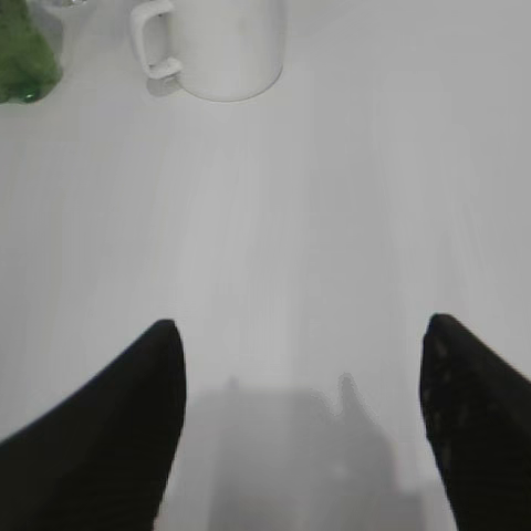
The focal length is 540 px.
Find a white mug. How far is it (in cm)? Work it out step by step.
Location: (227, 43)
Edge pixels: (135, 50), (283, 50)
Apparent size = 283 − 135 = 148 px
Actual size ≈ 11.0 cm
Depth = focal length × actual size ÷ apparent size = 540 × 11.0 ÷ 148 = 40.1 cm
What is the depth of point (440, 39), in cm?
45.5
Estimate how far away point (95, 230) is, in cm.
33.9
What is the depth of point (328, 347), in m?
0.296
